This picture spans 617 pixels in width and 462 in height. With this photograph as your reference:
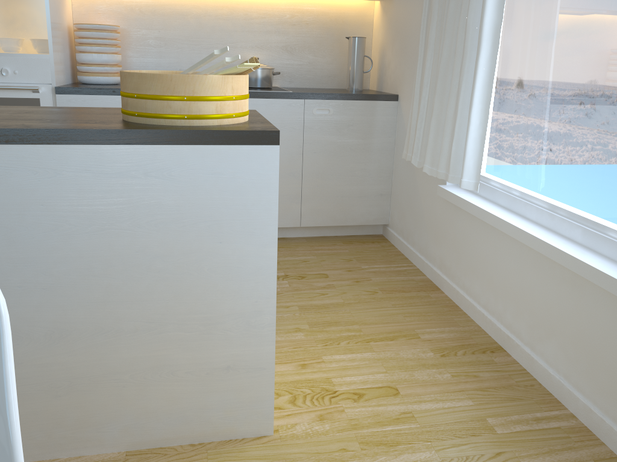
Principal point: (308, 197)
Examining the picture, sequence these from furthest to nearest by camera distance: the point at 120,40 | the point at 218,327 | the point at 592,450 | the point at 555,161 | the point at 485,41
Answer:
the point at 120,40 > the point at 485,41 > the point at 555,161 > the point at 592,450 > the point at 218,327

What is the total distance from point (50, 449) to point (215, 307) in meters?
0.62

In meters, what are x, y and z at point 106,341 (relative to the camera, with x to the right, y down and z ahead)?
(-0.56, 0.40, 1.47)

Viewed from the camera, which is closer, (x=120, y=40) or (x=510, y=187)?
(x=510, y=187)

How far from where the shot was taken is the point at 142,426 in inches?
61.5

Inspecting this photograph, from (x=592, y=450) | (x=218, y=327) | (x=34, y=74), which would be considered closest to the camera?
(x=218, y=327)

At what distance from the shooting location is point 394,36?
3382 mm

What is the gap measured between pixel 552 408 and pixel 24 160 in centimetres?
182

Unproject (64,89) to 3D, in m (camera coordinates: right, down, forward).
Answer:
(-1.35, -0.60, 2.94)

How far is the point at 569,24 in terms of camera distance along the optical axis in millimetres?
1944

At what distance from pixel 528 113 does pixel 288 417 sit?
1.51 m

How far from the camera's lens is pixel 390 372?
6.62ft

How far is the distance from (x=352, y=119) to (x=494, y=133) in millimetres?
1069

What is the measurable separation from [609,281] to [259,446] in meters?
1.16

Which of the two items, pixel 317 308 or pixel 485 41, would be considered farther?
pixel 317 308

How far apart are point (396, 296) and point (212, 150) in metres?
1.59

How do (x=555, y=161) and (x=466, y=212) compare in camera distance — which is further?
(x=466, y=212)

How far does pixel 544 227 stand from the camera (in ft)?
6.73

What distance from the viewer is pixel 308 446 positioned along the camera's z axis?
1615 mm

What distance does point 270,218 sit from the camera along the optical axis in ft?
4.86

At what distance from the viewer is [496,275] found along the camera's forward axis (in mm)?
2277

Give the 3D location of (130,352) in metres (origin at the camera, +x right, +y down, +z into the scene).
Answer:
(-0.50, 0.43, 1.50)

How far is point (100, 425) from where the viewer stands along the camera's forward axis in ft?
5.03
